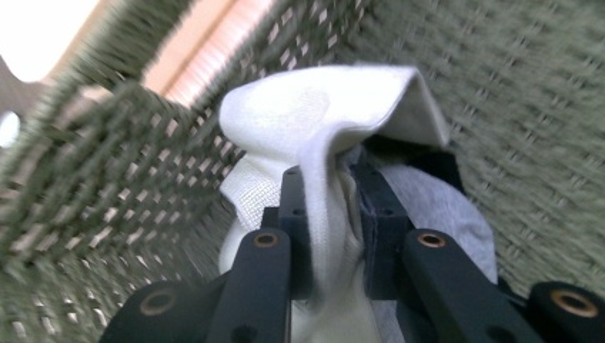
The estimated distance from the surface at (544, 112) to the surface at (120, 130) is 0.182 metres.
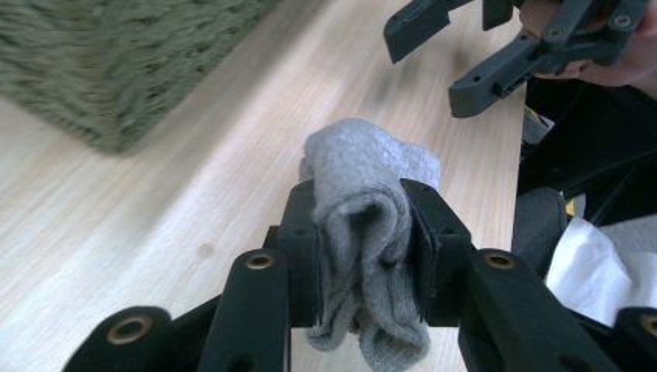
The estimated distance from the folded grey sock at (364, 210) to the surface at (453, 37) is 0.263 metres.
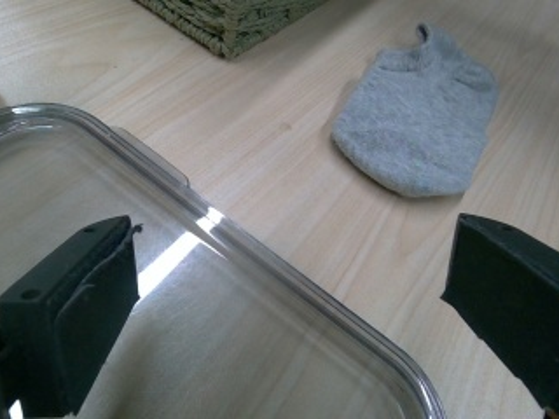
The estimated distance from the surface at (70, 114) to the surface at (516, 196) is 0.224 metres.
